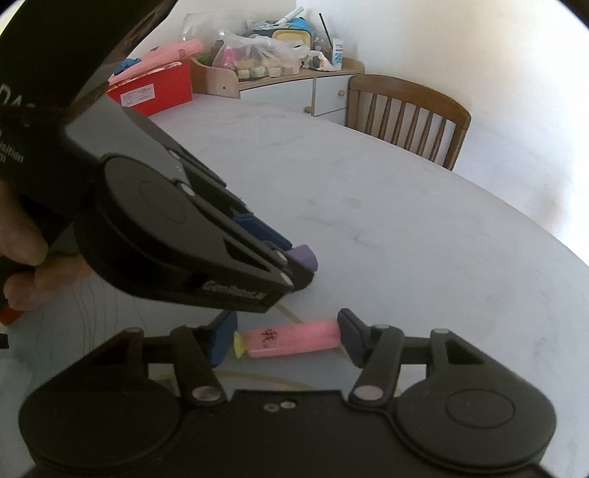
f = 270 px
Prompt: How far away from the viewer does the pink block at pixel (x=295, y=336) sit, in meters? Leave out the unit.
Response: 0.139

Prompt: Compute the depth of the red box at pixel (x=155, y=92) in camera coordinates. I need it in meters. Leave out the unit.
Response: 0.476

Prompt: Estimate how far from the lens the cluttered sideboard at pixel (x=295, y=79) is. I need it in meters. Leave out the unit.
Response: 0.654

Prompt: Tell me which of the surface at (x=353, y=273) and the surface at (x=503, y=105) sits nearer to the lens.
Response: surface at (x=353, y=273)

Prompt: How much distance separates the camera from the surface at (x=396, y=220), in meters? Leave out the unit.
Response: 0.242

